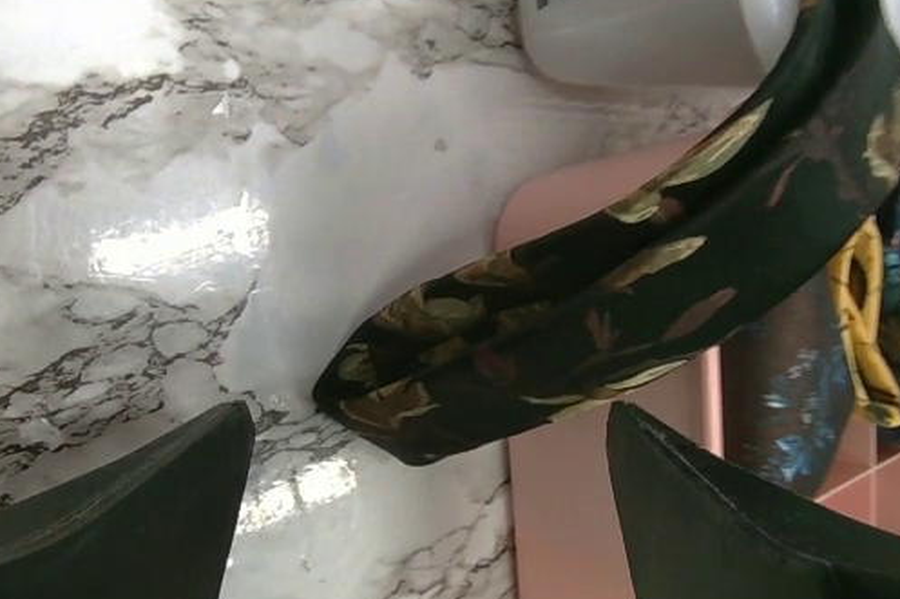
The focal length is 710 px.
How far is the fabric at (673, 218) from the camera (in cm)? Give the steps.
Real size ≈ 14.2 cm
Opposite edges: (415, 462), (884, 21)
Size in the image = √((884 - 415)² + (462 - 21)²) = 644 px
Distance from the camera = focal length · real size / size in the image = 710 · 14.2 / 644 = 15.7 cm
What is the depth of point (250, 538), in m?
0.183
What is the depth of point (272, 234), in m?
0.182
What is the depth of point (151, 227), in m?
0.164
